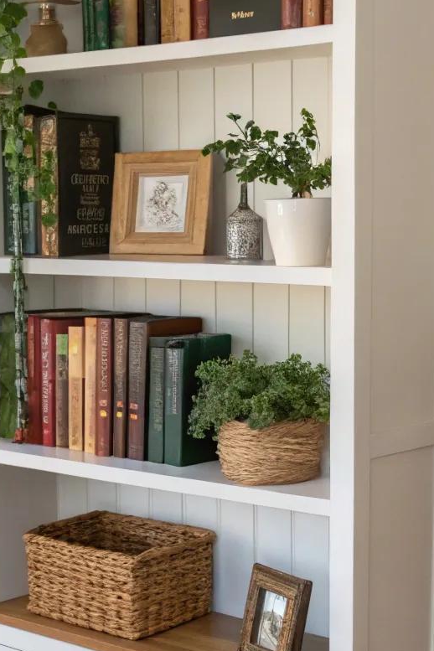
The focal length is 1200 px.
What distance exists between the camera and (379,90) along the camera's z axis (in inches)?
81.5

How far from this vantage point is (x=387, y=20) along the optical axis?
2.08 m

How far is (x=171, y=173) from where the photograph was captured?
2.56 m

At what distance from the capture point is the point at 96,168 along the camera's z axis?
2.67 meters

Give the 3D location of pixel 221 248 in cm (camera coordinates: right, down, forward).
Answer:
(1, -17, 259)

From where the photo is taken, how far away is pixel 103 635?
249 centimetres

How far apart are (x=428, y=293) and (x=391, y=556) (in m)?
0.49

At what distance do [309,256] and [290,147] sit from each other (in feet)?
0.82

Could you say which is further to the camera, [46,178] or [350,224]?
[46,178]

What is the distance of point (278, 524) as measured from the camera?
99.3 inches

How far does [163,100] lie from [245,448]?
871mm

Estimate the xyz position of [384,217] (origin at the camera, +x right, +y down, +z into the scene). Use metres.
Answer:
(0.29, -0.19, 2.11)

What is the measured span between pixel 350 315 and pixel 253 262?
35 cm

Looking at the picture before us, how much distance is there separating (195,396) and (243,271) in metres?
0.33

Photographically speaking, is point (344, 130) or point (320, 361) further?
point (320, 361)

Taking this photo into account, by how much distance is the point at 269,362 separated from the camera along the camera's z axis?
2539mm

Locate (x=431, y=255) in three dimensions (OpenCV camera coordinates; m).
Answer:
(0.40, -0.13, 2.25)

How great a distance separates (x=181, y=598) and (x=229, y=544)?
0.16 meters

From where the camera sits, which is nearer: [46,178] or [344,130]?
[344,130]

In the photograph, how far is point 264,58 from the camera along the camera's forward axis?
92.8 inches

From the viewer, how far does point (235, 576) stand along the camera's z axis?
2606 millimetres
